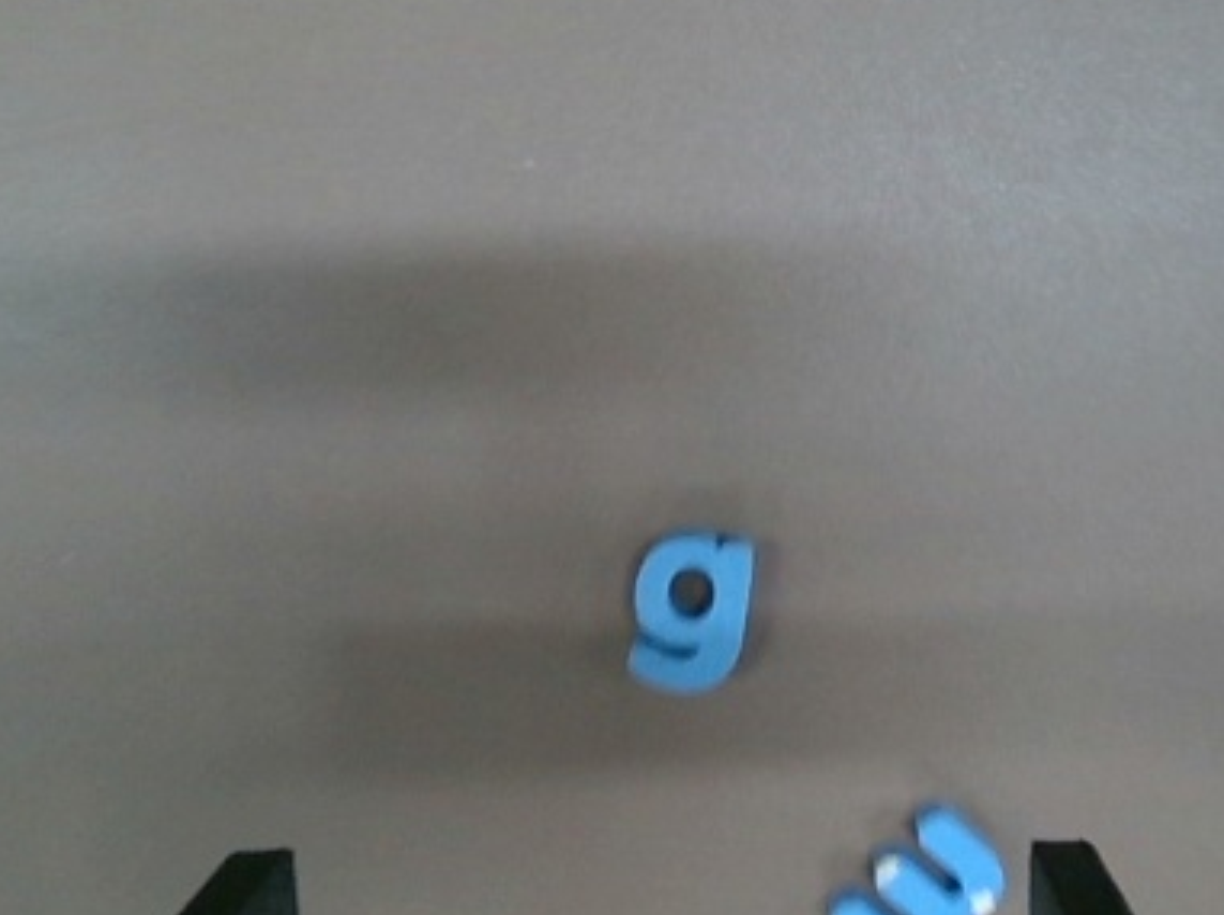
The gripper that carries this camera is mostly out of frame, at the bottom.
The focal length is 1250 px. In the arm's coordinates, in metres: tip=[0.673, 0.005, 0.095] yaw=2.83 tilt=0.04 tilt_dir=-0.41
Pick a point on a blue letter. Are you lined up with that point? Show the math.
Blue letter: at (685, 653)
Where the gripper would land: (707, 654)
Error right in the image: about -0.005 m
Error up in the image: about -0.001 m
Image right, in the arm's axes = (cos(yaw), sin(yaw)) = (cos(2.83), sin(2.83)) = (-0.952, 0.307)
Image up, in the arm's axes = (-sin(yaw), cos(yaw)) = (-0.307, -0.952)
Move = error right * image right + error up * image up = -0.005 * (-0.952, 0.307) + (-0.001) * (-0.307, -0.952) = (0.005, -0.001) m
Target = tip + move = (0.673, 0.005) + (0.005, -0.001) = (0.678, 0.004) m
Distance to move = sqrt(0.005^2 + (-0.001)^2) = 0.005 m
Lined up (within 0.02 m)? 0.005 < 0.02, so yes
